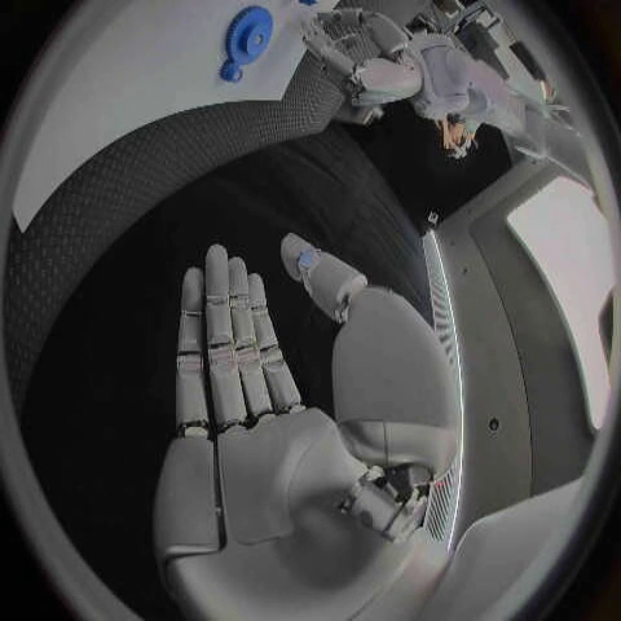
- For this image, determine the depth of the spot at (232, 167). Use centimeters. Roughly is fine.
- 26 centimeters, roughly.
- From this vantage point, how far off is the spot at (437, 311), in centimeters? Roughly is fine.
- 172 centimeters, roughly.
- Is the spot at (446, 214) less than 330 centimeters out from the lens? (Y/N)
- Y
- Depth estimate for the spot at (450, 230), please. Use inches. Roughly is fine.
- About 79 inches from the camera.
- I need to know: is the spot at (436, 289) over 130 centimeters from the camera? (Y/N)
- Y
